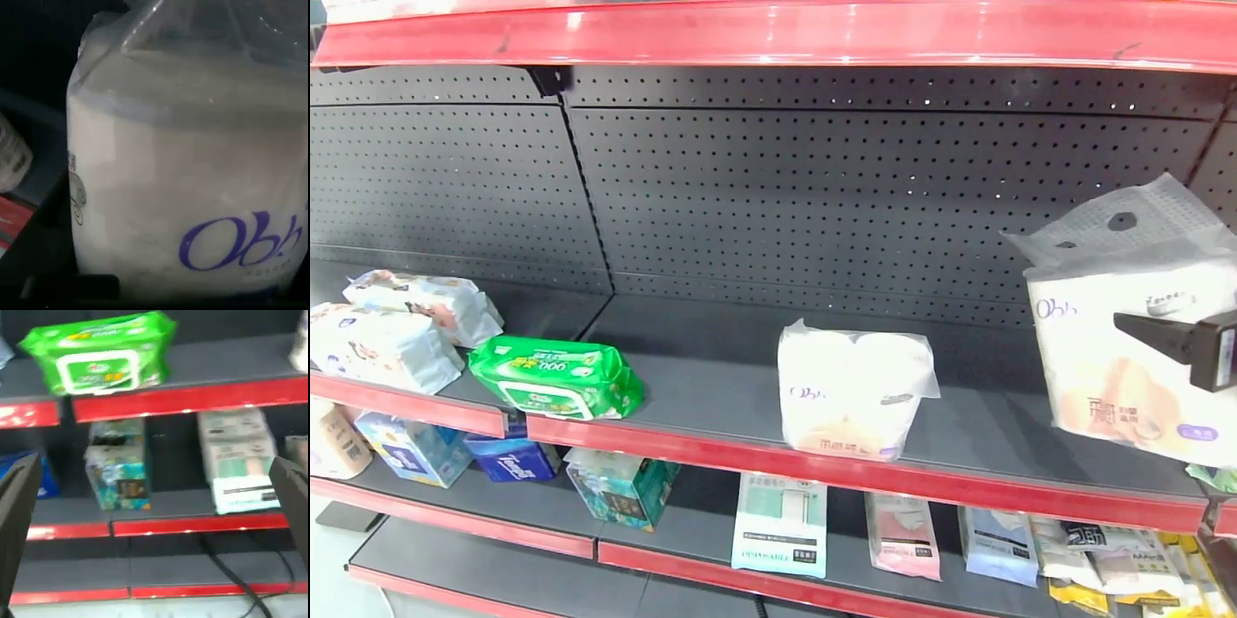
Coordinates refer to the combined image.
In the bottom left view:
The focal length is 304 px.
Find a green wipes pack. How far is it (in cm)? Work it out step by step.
Location: (98, 351)
Edge pixels: (38, 365), (167, 347)
Apparent size = sqrt((167 - 38)^2 + (365 - 347)^2) = 130 px
Real size ≈ 19.1 cm
Distance from the camera = focal length * real size / apparent size = 304 * 19.1 / 130 = 44.7 cm
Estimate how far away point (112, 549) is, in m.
1.13
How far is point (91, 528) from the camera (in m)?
0.80
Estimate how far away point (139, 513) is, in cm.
80.0
